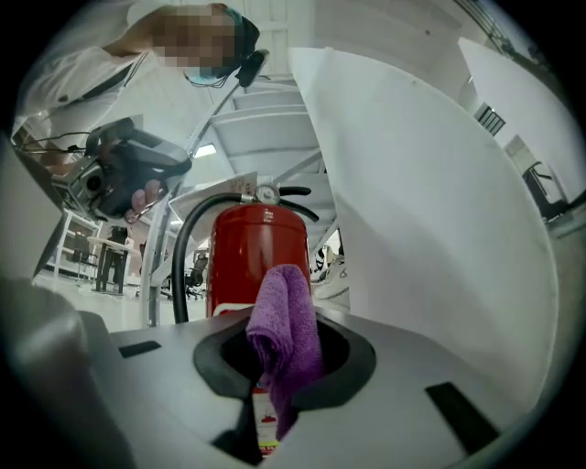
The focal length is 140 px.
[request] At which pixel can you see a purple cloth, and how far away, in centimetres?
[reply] (285, 325), 6.8 cm
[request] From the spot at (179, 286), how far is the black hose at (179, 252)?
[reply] Around 3.5 cm.
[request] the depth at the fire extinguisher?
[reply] Depth: 12.0 cm.
